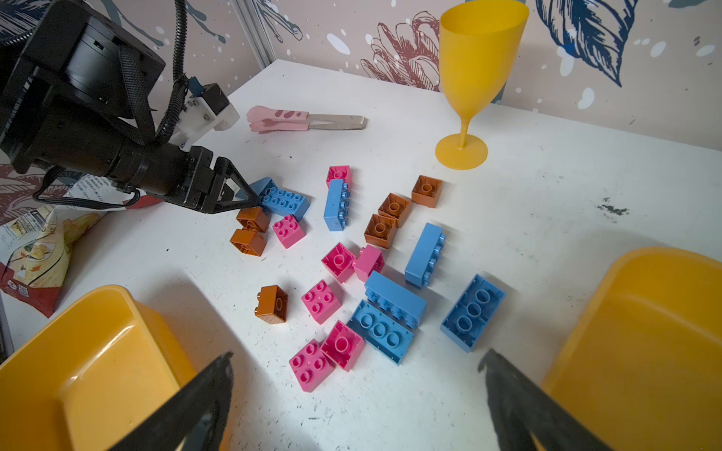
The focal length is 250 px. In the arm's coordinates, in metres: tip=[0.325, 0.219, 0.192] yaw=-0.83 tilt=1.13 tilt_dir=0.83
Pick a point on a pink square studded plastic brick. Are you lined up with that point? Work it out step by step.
Pink square studded plastic brick: pixel (369, 262)
Spot straight below the gripper: (393, 402)
Gap right in the image ≈ -0.012 m
Gap up in the image ≈ 0.121 m
Image right, in the arm's axes = (cos(yaw), sin(yaw)) = (cos(-0.83), sin(-0.83)) = (0.675, -0.738)
Image up, in the arm's axes = (-sin(yaw), cos(yaw)) = (0.738, 0.675)
Move = gap right × image right + gap up × image up = -0.012 × (0.675, -0.738) + 0.121 × (0.738, 0.675) = (0.081, 0.091) m
Goal = tip + move = (0.325, 0.219) + (0.081, 0.091) = (0.406, 0.310) m
Distance to move = √(0.081² + 0.091²) = 0.122 m
Lined up (within 0.02 m)? 0.122 ≥ 0.02, so no
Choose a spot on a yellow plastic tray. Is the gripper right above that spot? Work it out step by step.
Yellow plastic tray: pixel (635, 374)
Spot straight below the gripper: (393, 402)
Gap right in the image ≈ 0.203 m
Gap up in the image ≈ 0.013 m
Image right, in the arm's axes = (cos(yaw), sin(yaw)) = (cos(-0.83), sin(-0.83)) = (0.675, -0.738)
Image up, in the arm's axes = (-sin(yaw), cos(yaw)) = (0.738, 0.675)
Move = gap right × image right + gap up × image up = 0.203 × (0.675, -0.738) + 0.013 × (0.738, 0.675) = (0.147, -0.141) m
Goal = tip + move = (0.325, 0.219) + (0.147, -0.141) = (0.472, 0.078) m
Distance to move = √(0.147² + (-0.141)²) = 0.204 m
Lined up (within 0.02 m)? 0.204 ≥ 0.02, so no
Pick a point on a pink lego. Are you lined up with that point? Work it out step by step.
Pink lego: pixel (312, 367)
Spot straight below the gripper: (393, 402)
Gap right in the image ≈ -0.074 m
Gap up in the image ≈ 0.027 m
Image right, in the arm's axes = (cos(yaw), sin(yaw)) = (cos(-0.83), sin(-0.83)) = (0.675, -0.738)
Image up, in the arm's axes = (-sin(yaw), cos(yaw)) = (0.738, 0.675)
Move = gap right × image right + gap up × image up = -0.074 × (0.675, -0.738) + 0.027 × (0.738, 0.675) = (-0.030, 0.073) m
Goal = tip + move = (0.325, 0.219) + (-0.030, 0.073) = (0.295, 0.292) m
Distance to move = √((-0.030)² + 0.073²) = 0.079 m
Lined up (within 0.02 m)? 0.079 ≥ 0.02, so no
